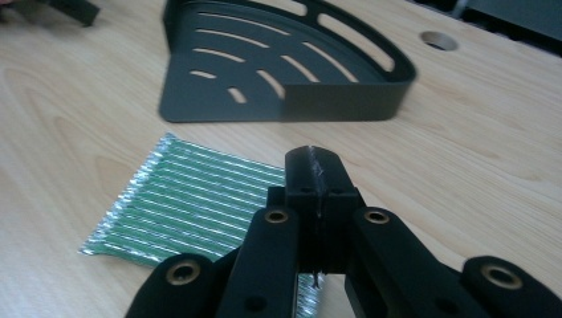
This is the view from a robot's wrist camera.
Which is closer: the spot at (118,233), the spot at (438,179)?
The spot at (118,233) is in front.
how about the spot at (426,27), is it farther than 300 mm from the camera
Yes
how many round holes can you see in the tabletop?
There is one round hole visible in the tabletop.
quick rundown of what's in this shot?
A black gripper is in front of a green and silver striped packet on a light wood table, with a dark grey slotted corner shelf or tray behind it.
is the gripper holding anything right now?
It doesn't appear to be holding anything; the jaws look closed.
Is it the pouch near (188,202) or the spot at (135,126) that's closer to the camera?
The pouch near (188,202) is nearer.
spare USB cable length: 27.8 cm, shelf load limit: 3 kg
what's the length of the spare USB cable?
27.8 cm
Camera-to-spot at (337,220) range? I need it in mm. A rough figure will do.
79 mm or so.
